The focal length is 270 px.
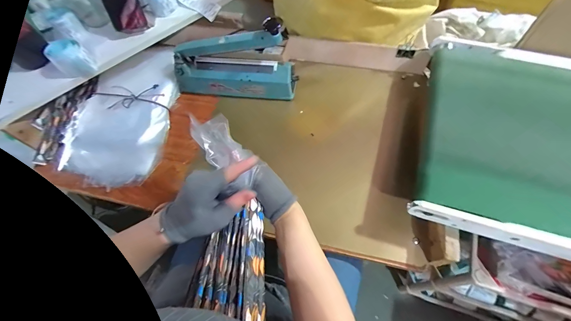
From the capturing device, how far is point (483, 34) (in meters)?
0.861

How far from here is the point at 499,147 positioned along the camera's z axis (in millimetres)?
497

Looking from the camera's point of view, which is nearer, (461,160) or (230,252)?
(230,252)

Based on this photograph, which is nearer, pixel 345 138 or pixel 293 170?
pixel 345 138

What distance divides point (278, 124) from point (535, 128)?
763mm

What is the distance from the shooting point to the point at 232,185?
34.3 cm

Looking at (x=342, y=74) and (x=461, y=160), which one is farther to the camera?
(x=342, y=74)

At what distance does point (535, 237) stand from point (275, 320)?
0.422 m

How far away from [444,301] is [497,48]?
73.7 centimetres

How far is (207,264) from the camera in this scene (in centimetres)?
37.7

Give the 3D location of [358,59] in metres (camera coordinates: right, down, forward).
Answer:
(0.193, -0.268, 0.730)

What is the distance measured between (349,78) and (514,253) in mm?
564

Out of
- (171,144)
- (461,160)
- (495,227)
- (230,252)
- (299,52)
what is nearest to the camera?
(230,252)

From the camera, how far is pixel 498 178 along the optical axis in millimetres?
501

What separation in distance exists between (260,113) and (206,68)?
346 millimetres

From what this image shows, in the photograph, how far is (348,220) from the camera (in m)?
0.581

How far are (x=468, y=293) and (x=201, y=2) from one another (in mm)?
1030

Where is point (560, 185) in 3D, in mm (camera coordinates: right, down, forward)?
(461, 42, 461)

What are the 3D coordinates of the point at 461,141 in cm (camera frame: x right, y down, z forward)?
(33.1, -3.5, 51.7)

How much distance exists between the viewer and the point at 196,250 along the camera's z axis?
22.58 inches

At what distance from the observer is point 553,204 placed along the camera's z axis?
464 mm

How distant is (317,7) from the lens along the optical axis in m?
0.640

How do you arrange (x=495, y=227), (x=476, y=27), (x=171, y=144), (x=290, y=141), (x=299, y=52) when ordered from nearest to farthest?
(x=495, y=227)
(x=171, y=144)
(x=299, y=52)
(x=476, y=27)
(x=290, y=141)
